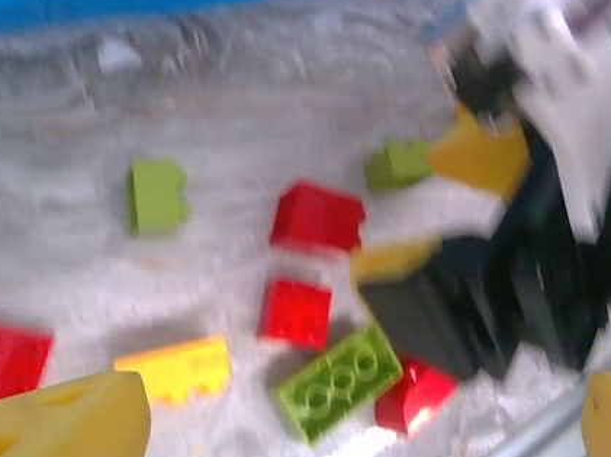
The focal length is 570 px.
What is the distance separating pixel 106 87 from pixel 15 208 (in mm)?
75

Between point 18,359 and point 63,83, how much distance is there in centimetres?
13.5

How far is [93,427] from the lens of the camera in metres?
0.081

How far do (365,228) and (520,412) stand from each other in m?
0.154

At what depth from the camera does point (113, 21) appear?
309 millimetres

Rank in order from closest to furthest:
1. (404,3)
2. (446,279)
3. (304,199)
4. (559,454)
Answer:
(446,279)
(304,199)
(559,454)
(404,3)

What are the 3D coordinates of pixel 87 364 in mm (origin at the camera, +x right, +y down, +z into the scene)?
(-99, 62, 274)

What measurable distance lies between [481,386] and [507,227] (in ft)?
0.676

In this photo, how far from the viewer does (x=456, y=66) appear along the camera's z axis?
15.6cm

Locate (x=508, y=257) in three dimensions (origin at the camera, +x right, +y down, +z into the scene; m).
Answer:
(0.063, 0.009, 0.174)

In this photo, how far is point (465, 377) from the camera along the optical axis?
0.211 meters

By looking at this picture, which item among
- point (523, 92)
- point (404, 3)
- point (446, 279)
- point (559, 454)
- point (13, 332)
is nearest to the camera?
point (523, 92)

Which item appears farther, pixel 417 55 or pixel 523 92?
pixel 417 55

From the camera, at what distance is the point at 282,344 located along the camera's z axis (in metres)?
0.308

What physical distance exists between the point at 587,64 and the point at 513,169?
0.358 feet

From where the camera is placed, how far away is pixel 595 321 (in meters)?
0.196

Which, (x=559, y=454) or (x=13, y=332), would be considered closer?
(x=13, y=332)

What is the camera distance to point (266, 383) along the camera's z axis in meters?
0.301

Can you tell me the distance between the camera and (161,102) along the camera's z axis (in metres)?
0.310

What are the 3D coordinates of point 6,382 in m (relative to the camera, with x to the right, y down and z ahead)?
(-0.120, 0.062, 0.244)

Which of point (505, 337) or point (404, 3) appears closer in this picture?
point (505, 337)

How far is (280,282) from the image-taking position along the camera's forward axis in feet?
0.972

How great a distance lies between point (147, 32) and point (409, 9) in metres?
0.183
